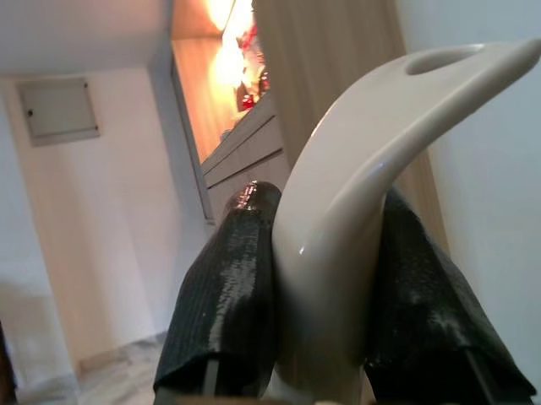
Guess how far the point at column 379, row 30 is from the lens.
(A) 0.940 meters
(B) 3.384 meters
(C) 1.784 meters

(A)

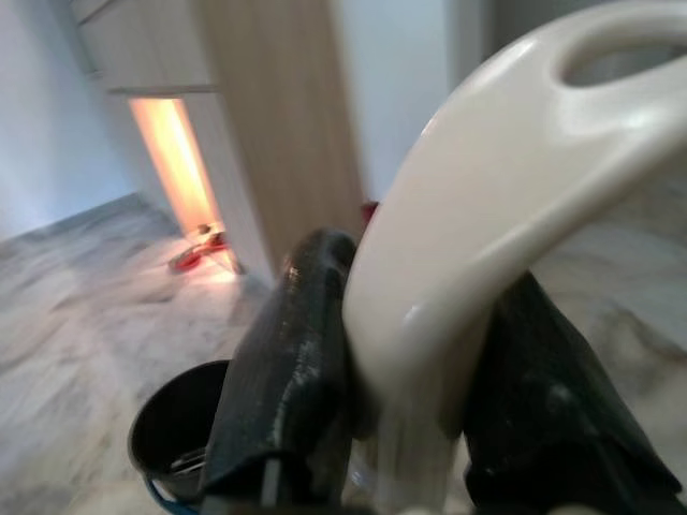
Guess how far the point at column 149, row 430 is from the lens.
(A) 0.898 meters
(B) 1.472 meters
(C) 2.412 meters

(A)

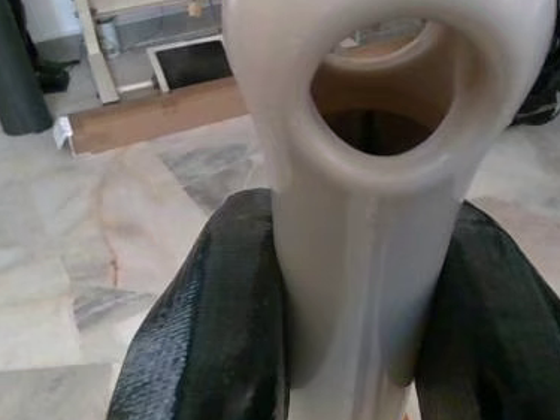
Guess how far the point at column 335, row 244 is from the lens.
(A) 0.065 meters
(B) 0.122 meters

(A)

